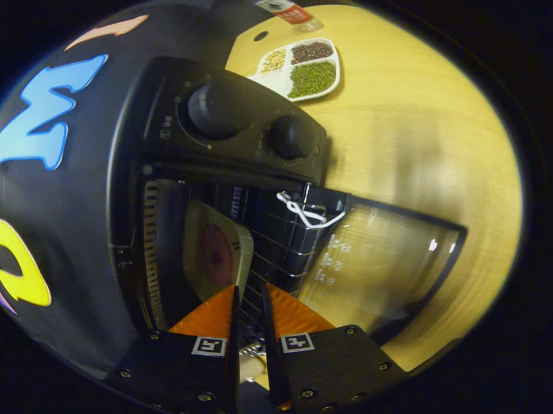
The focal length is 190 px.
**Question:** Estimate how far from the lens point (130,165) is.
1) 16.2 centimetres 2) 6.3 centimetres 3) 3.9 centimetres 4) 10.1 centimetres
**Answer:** 2

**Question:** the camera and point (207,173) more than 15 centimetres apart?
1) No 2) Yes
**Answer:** 1

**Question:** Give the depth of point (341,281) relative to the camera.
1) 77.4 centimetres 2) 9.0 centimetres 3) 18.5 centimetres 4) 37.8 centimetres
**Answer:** 3

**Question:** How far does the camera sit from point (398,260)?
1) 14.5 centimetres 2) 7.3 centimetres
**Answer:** 1

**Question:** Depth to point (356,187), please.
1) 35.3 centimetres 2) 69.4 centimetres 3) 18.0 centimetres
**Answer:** 3

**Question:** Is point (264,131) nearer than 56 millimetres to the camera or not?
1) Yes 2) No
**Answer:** 2

